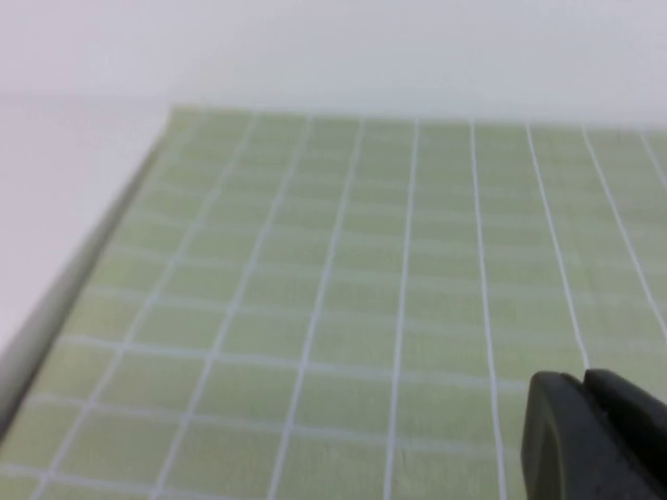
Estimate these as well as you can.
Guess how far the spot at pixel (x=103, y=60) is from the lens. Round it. 52 cm, roughly.
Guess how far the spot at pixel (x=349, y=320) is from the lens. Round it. 34 cm, roughly.
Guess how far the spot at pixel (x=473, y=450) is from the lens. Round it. 28 cm, roughly.
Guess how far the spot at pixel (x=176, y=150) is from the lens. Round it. 47 cm, roughly.
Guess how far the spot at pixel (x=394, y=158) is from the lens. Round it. 48 cm, roughly.
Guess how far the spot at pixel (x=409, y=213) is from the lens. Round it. 42 cm, roughly.
